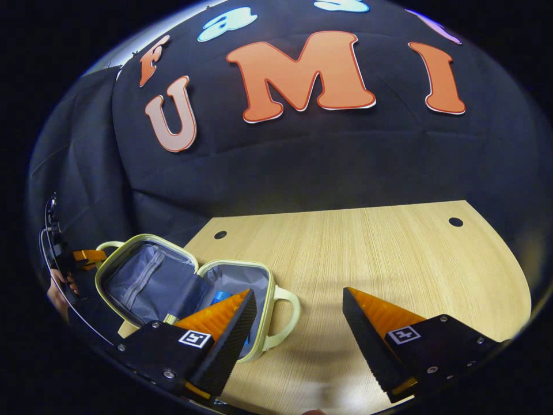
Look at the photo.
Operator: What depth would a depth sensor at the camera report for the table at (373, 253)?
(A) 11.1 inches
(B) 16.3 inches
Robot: B
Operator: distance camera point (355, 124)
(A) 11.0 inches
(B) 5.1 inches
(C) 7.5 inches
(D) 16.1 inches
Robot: D
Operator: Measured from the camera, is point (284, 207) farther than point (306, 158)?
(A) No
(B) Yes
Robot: B
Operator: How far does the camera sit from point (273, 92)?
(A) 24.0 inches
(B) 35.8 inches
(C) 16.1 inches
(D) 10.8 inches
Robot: C
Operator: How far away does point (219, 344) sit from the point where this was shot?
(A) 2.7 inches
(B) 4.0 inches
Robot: A
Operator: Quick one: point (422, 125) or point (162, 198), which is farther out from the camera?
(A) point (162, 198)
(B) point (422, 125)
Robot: A
